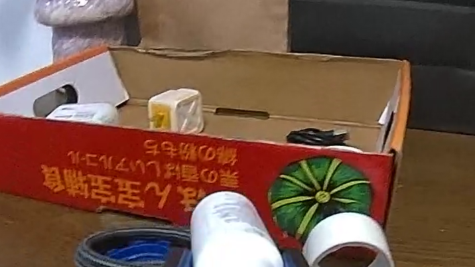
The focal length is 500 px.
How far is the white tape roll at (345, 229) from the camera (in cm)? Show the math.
Actual size: about 4.3 cm
Opposite edges: (304, 244), (390, 252)
Apparent size = sqrt((390 - 304)^2 + (252 - 244)^2) = 86 px
Distance from the camera = focal length * actual size / apparent size = 500 * 4.3 / 86 = 25.0 cm
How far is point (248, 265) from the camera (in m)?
0.123
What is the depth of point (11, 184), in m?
0.361
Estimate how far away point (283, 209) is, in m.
0.284
